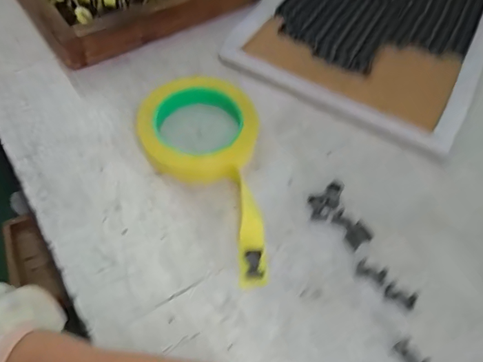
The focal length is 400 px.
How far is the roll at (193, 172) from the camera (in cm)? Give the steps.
Edge pixels: (139, 106), (267, 281)
Real size ≈ 19.0 cm
Size in pixels = √((267 − 139)² + (281 − 106)²) = 217 px
Depth = focal length × real size / size in pixels = 400 × 19.0 / 217 = 35.0 cm
